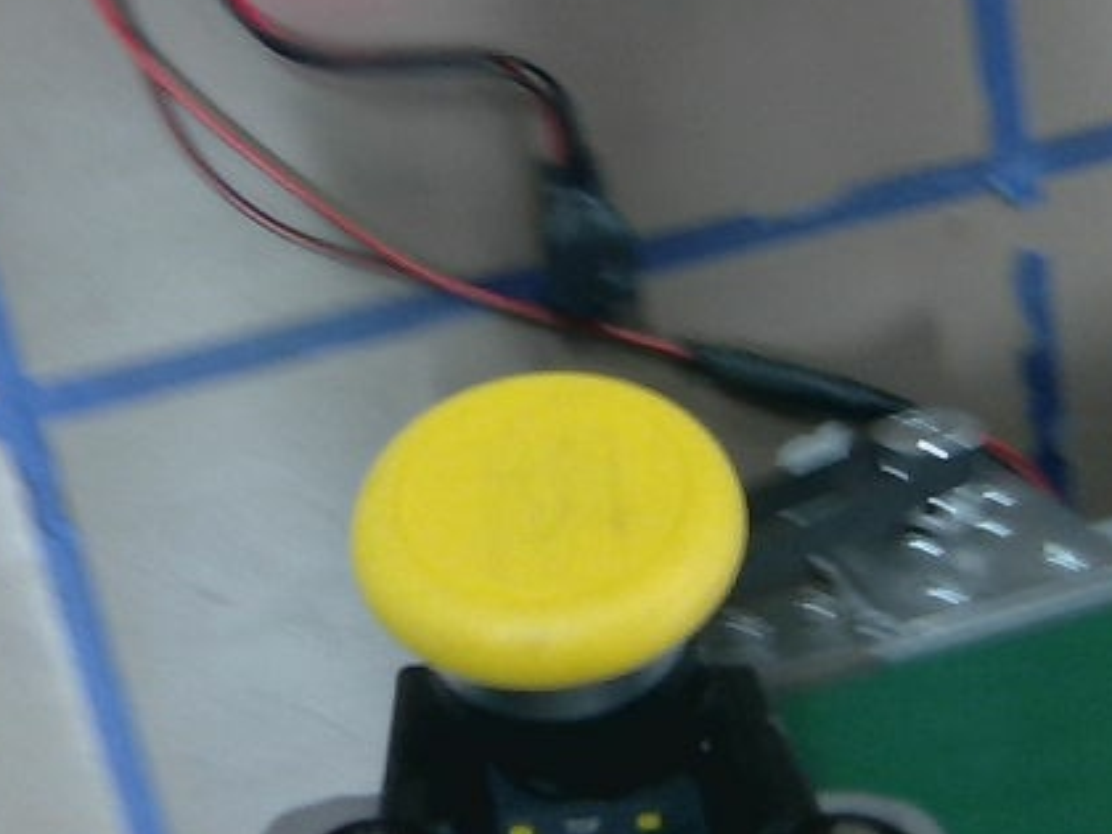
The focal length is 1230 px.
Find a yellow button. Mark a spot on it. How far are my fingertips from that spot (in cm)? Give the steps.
Where the fingertips would meet: at (573, 741), depth ~ 16.0 cm
Yellow button: at (552, 528), depth ~ 13.2 cm
Ahead = object depth - fingertip depth = 13.2 - 16.0 = -2.8 cm
Right of the fingertips ~ -0.5 cm
Down from the fingertips ~ -3.3 cm
Straight-line distance = sqrt(ahead**2 + right**2 + down**2) = sqrt((-2.8)**2 + (-0.5)**2 + (-3.3)**2) = 4.4 cm
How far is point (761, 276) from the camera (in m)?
0.294
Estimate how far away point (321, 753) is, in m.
0.310
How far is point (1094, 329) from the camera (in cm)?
30.4
